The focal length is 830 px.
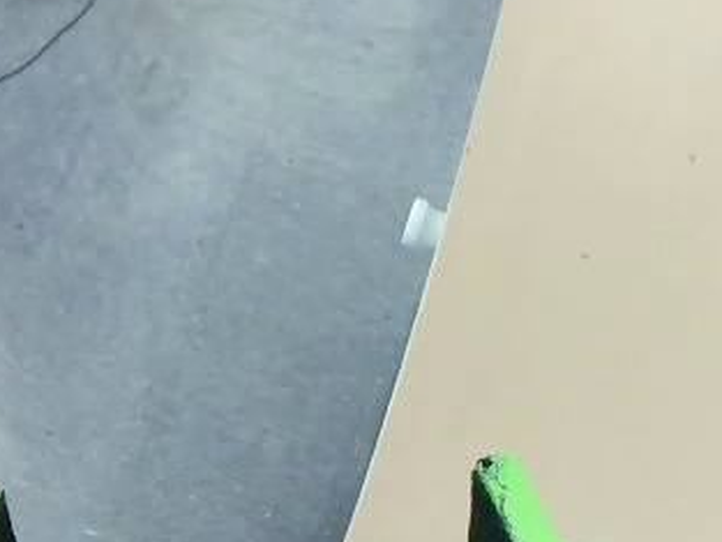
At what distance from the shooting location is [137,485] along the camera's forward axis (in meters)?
1.28

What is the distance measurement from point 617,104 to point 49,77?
4.277 feet

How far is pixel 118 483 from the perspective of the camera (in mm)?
1282

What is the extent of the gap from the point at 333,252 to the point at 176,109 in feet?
1.32

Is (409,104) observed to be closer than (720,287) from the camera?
No

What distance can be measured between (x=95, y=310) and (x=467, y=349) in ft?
3.55

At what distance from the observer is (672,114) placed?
47.1 centimetres

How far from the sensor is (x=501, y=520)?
4.57 inches

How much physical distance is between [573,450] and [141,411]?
104.2cm

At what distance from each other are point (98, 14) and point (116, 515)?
0.96 meters

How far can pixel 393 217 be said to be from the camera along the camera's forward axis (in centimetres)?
145.3

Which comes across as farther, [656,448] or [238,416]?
[238,416]

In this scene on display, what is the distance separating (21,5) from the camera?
5.076ft

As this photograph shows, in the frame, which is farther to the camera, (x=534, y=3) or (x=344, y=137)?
(x=344, y=137)

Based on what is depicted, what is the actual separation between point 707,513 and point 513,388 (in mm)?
125

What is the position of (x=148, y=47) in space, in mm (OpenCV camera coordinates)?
(-404, -435, 1532)

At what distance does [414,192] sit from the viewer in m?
1.47

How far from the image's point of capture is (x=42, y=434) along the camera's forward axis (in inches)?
51.09

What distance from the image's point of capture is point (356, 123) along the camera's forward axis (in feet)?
4.94

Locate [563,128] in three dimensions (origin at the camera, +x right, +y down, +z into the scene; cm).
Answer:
(11.6, -8.1, 46.1)

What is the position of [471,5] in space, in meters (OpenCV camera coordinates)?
(0.226, -0.530, 1.601)
